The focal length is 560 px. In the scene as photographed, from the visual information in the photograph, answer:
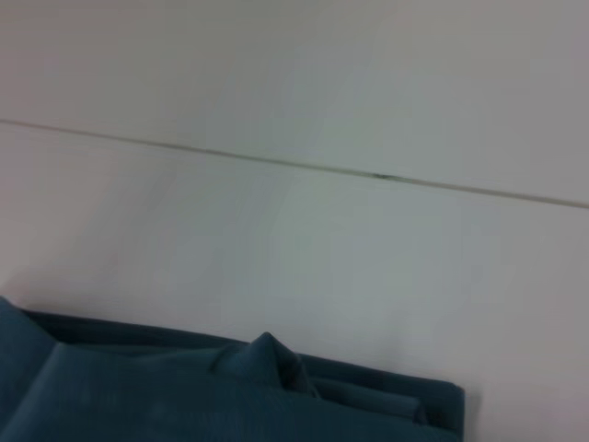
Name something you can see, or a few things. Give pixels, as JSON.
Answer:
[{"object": "blue shirt", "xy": [184, 395]}]

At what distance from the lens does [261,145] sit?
14.12 inches

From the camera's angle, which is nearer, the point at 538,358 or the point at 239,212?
the point at 538,358

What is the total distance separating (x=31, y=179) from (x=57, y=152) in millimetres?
25

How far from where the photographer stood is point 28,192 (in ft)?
1.19

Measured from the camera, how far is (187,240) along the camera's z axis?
1.051 ft

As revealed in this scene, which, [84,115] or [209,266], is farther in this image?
[84,115]

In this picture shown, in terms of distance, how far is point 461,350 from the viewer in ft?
0.85

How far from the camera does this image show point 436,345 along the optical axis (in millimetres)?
262

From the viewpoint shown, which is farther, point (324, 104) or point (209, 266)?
point (324, 104)

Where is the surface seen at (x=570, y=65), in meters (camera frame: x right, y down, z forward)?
(0.175, -0.102, 0.365)

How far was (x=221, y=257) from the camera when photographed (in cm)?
31.0

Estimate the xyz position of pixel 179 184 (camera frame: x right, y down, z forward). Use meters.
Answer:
(-0.075, -0.024, 0.348)

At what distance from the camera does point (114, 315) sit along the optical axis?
11.66 inches

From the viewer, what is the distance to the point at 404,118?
1.169 ft

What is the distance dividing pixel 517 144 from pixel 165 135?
0.735ft

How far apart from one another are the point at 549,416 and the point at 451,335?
2.04 inches

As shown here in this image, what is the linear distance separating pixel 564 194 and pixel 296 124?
0.17m
